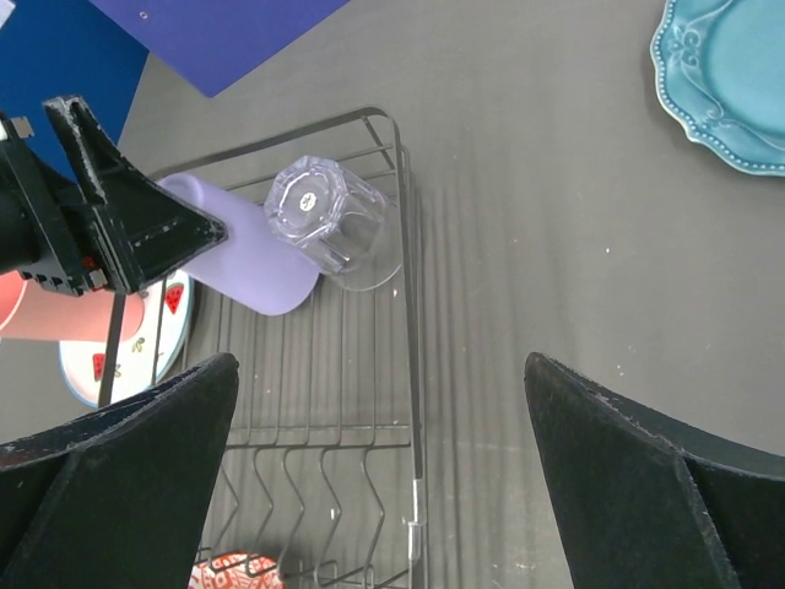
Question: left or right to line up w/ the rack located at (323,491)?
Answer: left

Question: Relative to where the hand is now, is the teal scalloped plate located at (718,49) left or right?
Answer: right

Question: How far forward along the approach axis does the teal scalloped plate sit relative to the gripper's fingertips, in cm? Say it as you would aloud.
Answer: twenty-seven centimetres

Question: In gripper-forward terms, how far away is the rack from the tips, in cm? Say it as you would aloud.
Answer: five centimetres

